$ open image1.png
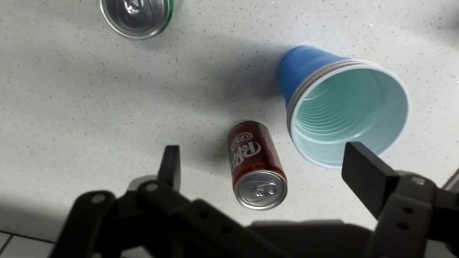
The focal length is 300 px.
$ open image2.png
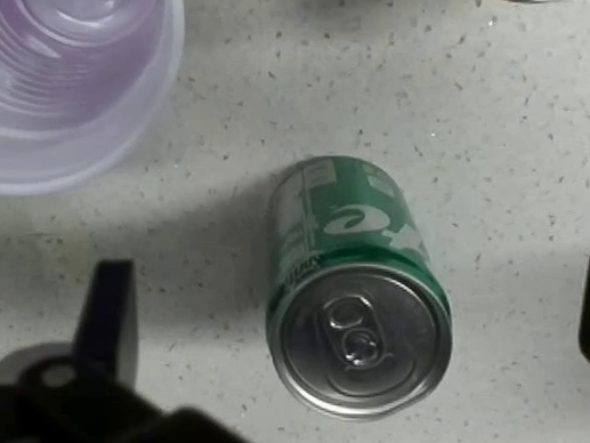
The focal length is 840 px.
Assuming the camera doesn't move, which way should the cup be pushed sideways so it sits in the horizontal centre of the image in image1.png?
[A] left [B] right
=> A
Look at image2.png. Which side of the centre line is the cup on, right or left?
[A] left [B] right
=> A
